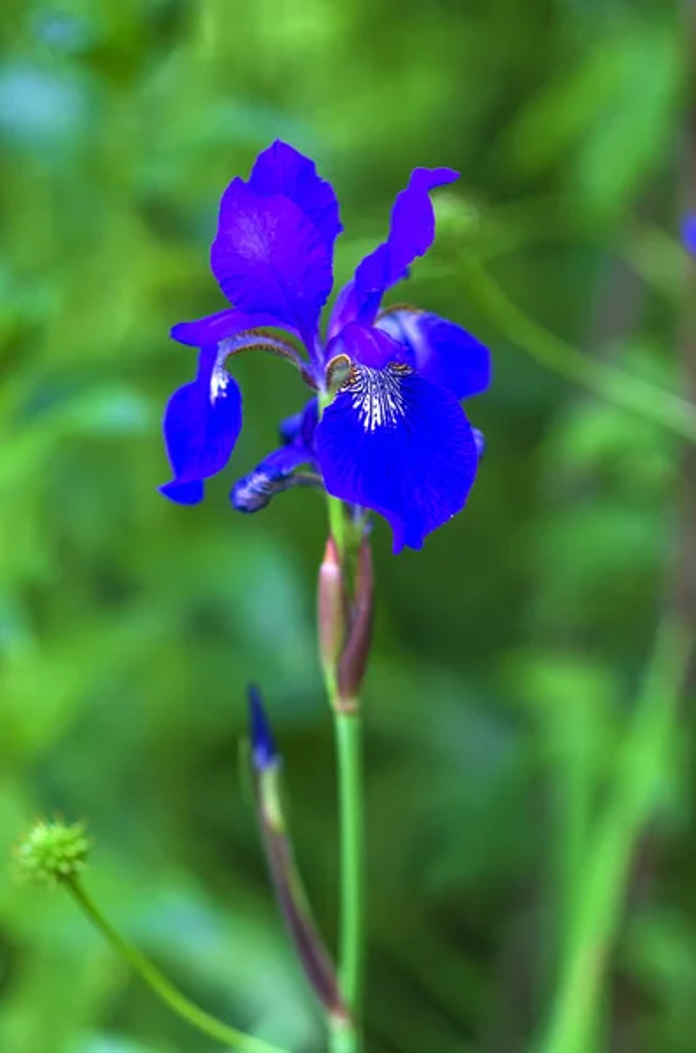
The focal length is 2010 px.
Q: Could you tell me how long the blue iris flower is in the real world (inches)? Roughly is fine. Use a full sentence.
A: A ruler laid along the blue iris flower would read about 3 in.
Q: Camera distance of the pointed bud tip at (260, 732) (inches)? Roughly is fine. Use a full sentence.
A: The z-distance from the camera to the pointed bud tip at (260, 732) is 16 in.
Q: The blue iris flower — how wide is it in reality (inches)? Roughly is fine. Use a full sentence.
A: The estimated width of the blue iris flower is 2 in.
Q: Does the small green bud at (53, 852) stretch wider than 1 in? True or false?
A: false
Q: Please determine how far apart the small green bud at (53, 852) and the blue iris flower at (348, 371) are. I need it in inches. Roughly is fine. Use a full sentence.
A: distance from the small green bud at (53, 852) to the blue iris flower at (348, 371) is roughly 4 in
